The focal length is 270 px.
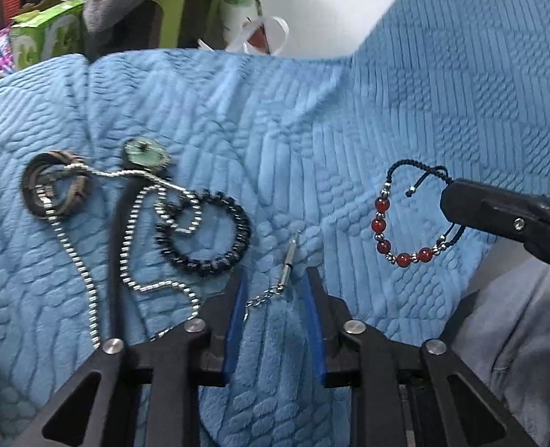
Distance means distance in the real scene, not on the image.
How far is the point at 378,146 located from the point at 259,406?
0.272 m

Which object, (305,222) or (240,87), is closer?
(305,222)

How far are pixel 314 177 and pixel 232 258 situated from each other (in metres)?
0.100

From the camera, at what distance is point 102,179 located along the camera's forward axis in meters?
0.137

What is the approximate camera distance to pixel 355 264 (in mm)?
185

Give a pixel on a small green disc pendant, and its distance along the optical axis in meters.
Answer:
[144,152], 0.147 meters

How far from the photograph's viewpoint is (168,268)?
13.3cm

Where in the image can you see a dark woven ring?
(55, 190)

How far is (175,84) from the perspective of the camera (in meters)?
0.196

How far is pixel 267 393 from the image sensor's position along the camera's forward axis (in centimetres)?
12.0

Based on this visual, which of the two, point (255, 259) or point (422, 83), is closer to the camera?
point (255, 259)

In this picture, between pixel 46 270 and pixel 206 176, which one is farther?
pixel 206 176

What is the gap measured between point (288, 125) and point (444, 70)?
0.239 m

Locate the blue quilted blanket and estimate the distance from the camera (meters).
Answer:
[321, 126], 0.253 meters

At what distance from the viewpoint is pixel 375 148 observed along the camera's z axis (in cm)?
27.2

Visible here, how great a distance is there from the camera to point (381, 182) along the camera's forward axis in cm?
24.3

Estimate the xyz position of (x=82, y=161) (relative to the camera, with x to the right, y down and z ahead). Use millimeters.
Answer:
(-115, -35, 130)

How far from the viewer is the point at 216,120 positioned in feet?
0.644

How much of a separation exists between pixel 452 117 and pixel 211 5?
0.625 metres

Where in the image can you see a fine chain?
(284,272)

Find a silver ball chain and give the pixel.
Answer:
(125, 254)

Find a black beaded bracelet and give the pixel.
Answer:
(206, 234)

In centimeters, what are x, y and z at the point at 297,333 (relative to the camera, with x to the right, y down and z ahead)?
(1.2, 6.1, 14.1)
